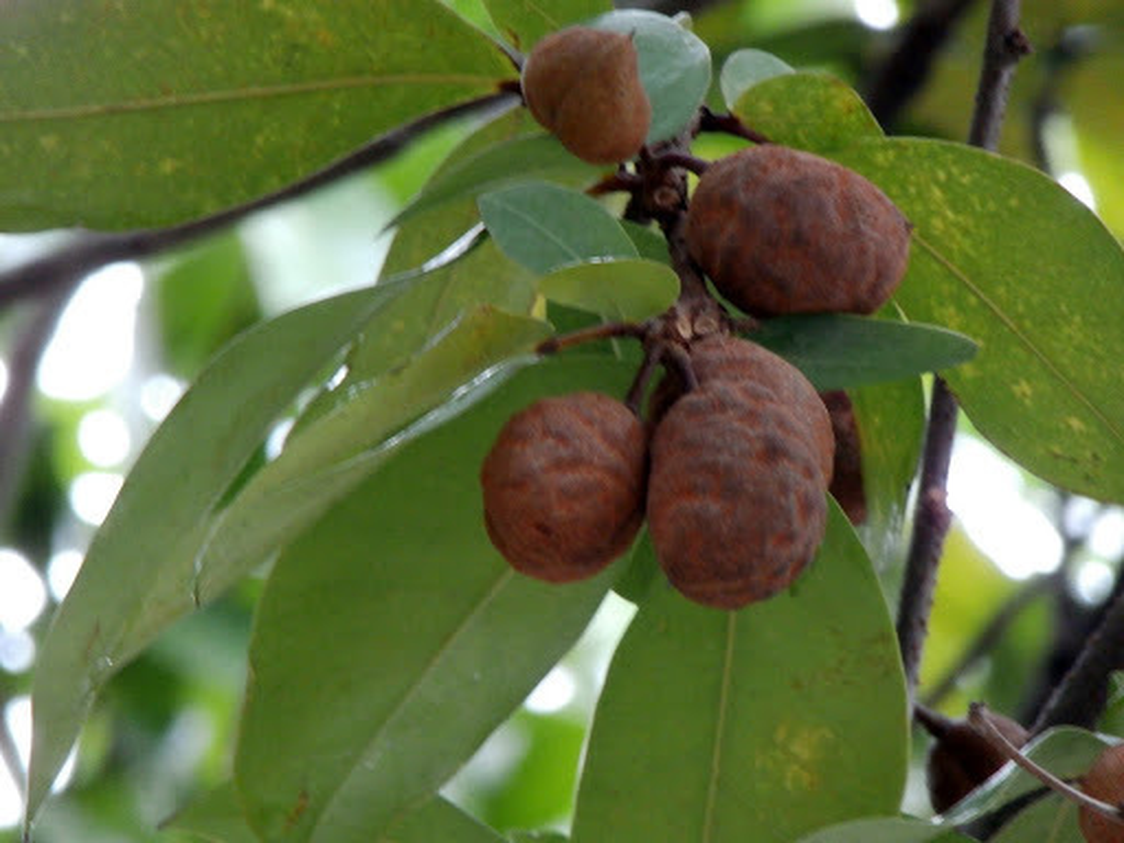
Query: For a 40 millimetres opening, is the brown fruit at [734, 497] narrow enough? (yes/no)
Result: yes
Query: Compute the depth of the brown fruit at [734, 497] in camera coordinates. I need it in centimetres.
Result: around 32.4 centimetres
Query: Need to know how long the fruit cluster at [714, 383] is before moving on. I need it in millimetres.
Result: around 68 millimetres
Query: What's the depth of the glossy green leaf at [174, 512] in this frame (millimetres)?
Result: around 348 millimetres
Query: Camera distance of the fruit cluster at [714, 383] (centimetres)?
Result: around 33.6 centimetres
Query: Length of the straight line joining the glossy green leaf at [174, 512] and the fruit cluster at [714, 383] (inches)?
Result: around 2.8 inches
